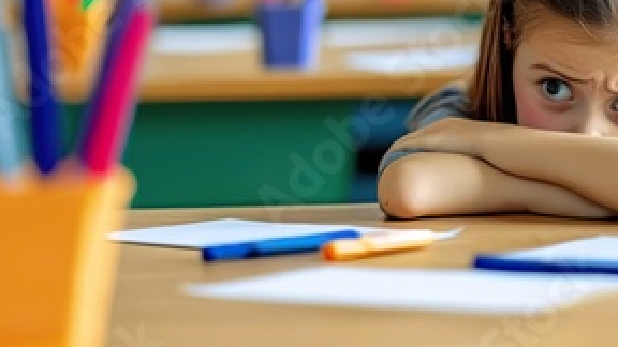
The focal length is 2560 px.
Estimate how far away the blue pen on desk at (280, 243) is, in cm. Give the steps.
Edges: (201, 255), (360, 236)
Physical size across the line of sight: about 9.9 cm
Size in pixels = sqrt((360 - 201)^2 + (255 - 236)^2) = 160 px
Depth = focal length * physical size / size in pixels = 2560 * 9.9 / 160 = 158.4 cm
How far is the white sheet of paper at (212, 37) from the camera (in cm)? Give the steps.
Edges: (152, 40), (260, 37)
Physical size across the line of sight: about 15.3 cm
Size in pixels = sqrt((260 - 152)^2 + (40 - 37)^2) = 108 px
Depth = focal length * physical size / size in pixels = 2560 * 15.3 / 108 = 362.7 cm
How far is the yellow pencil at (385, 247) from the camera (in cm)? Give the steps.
Edges: (321, 253), (436, 235)
Physical size across the line of sight: about 7.1 cm
Size in pixels = sqrt((436 - 321)^2 + (253 - 235)^2) = 116 px
Depth = focal length * physical size / size in pixels = 2560 * 7.1 / 116 = 156.7 cm
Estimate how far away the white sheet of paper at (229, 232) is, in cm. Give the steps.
Edges: (113, 238), (379, 229)
Physical size across the line of sight: about 17.5 cm
Size in pixels = sqrt((379 - 113)^2 + (238 - 229)^2) = 266 px
Depth = focal length * physical size / size in pixels = 2560 * 17.5 / 266 = 168.4 cm
